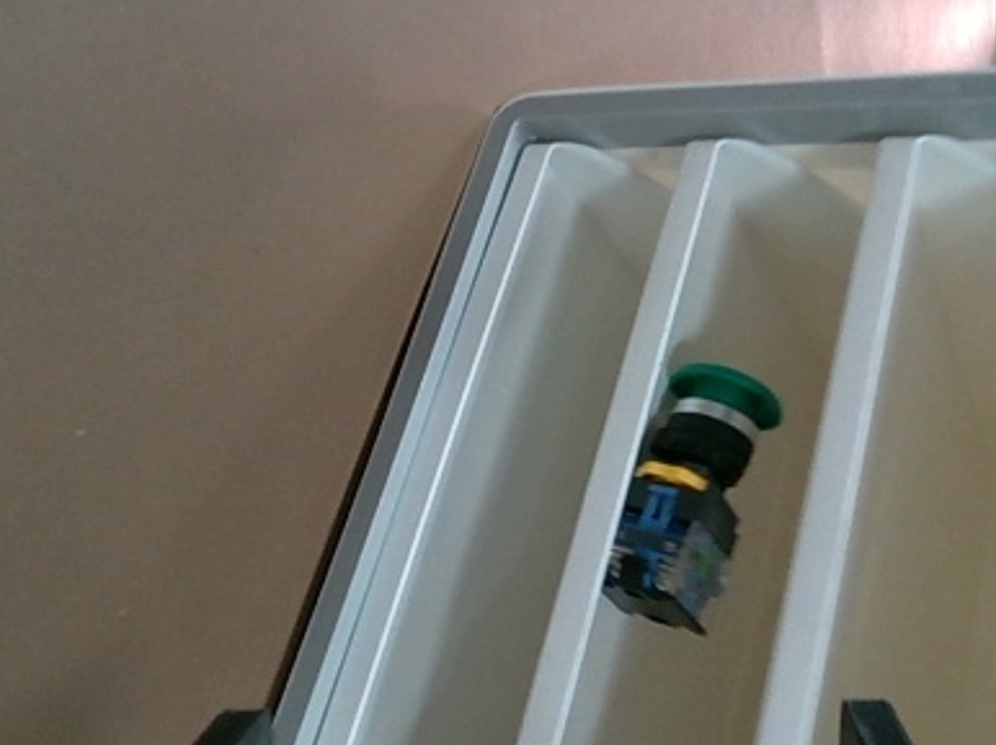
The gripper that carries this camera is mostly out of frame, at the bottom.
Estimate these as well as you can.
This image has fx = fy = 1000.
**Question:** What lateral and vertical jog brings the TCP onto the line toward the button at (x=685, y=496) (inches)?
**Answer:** 1.1in right and 0.4in up

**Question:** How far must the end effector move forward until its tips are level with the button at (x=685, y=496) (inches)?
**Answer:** 5.1in

